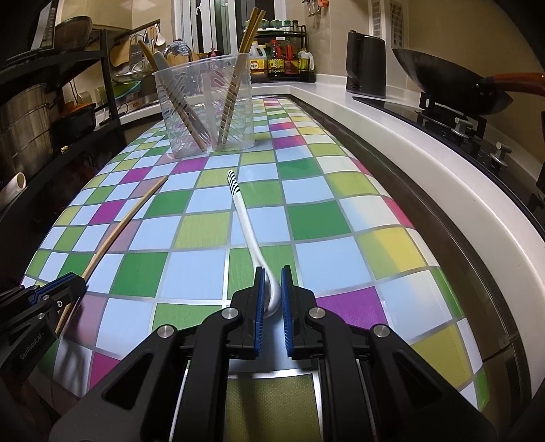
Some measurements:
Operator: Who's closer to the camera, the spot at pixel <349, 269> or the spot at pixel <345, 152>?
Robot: Looks like the spot at pixel <349, 269>.
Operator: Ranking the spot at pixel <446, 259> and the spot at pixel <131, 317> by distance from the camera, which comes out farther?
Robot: The spot at pixel <446, 259>, I'd say.
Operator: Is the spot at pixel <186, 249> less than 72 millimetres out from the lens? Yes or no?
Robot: no
